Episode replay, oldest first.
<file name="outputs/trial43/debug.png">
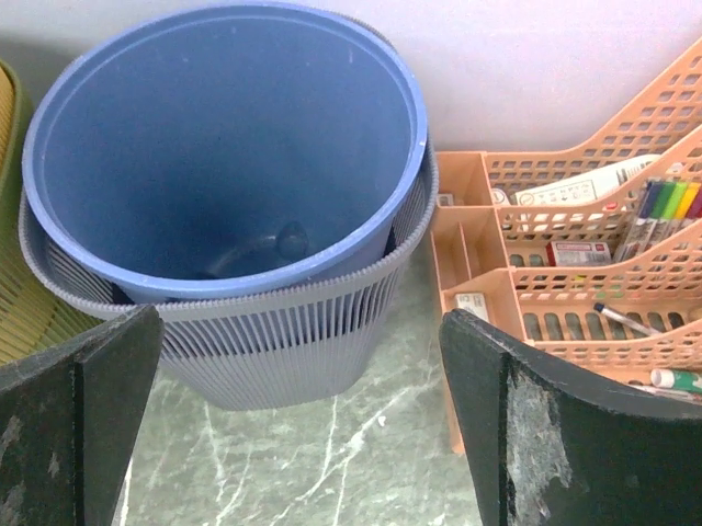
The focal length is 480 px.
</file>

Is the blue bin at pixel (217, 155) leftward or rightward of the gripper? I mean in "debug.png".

Left

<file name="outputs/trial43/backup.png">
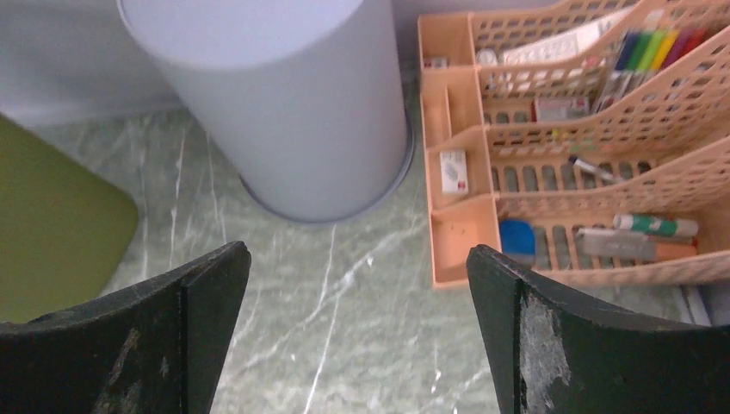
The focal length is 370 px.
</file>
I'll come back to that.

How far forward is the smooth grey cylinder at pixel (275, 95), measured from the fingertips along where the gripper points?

145 mm

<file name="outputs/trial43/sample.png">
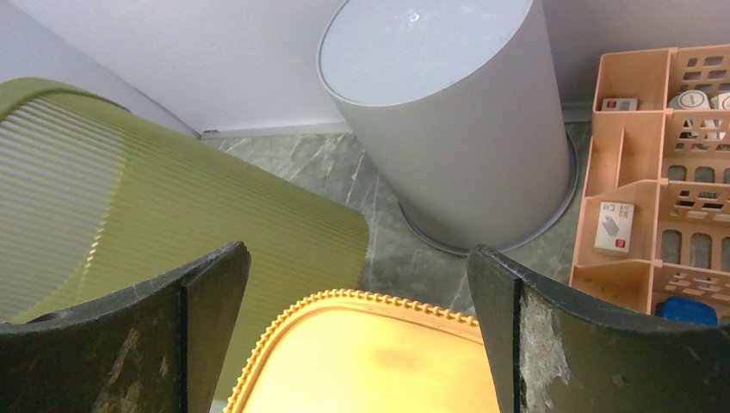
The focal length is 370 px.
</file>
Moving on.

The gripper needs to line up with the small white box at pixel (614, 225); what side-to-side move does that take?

257 mm right

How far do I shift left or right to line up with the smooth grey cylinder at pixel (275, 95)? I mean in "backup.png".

63 mm left

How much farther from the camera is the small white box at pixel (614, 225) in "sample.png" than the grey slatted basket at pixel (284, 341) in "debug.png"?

83 mm

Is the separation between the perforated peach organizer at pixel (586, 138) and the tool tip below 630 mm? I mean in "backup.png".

Yes

